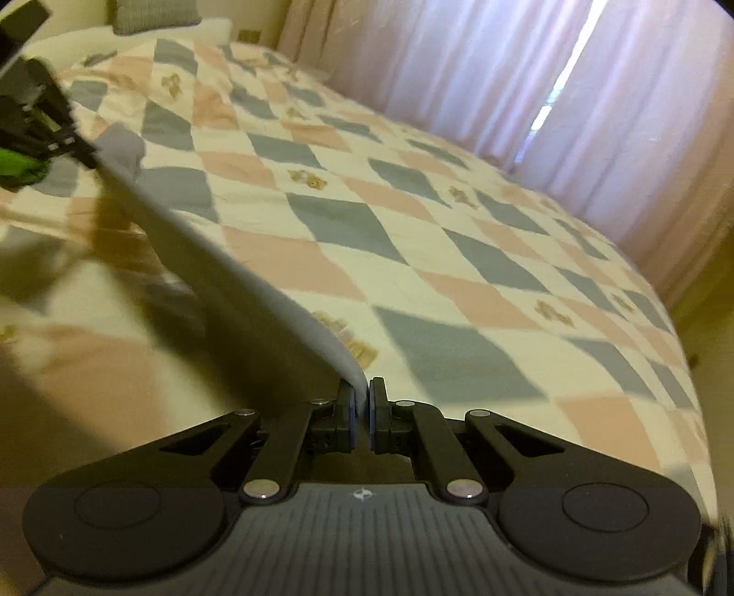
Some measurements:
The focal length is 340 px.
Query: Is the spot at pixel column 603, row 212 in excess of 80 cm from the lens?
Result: yes
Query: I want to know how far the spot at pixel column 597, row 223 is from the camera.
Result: 139.8 cm
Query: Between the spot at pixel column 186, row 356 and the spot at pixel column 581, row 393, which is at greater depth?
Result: the spot at pixel column 581, row 393
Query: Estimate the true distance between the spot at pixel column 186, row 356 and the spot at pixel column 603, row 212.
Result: 182.1 cm
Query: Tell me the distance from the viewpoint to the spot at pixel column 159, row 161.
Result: 47.4 cm
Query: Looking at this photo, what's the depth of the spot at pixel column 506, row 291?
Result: 50.3 cm
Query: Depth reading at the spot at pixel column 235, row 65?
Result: 71.4 cm
